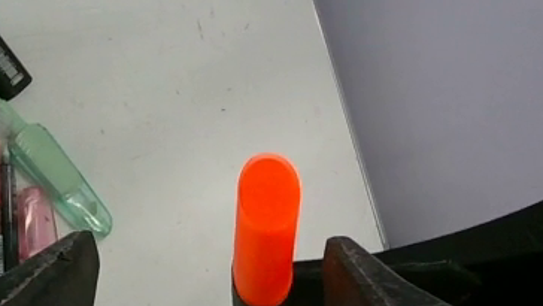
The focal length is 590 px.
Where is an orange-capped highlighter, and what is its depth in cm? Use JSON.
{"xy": [267, 187], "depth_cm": 14.7}
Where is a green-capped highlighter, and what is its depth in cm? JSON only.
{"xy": [39, 154], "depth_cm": 34.9}
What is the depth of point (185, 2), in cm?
47.9
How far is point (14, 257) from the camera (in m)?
0.33
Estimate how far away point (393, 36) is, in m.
0.64
